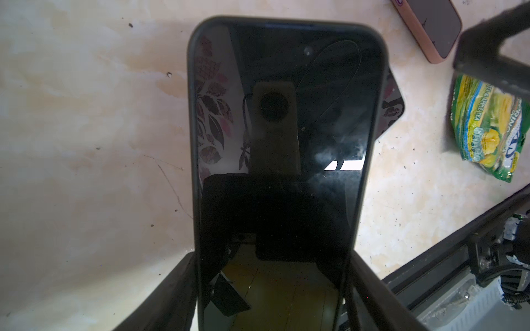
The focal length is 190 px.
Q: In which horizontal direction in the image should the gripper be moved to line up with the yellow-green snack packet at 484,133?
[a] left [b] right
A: b
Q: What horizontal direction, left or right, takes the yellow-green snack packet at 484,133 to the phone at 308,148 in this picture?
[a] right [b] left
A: b
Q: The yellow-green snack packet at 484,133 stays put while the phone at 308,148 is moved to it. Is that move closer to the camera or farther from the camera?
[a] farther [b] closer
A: a
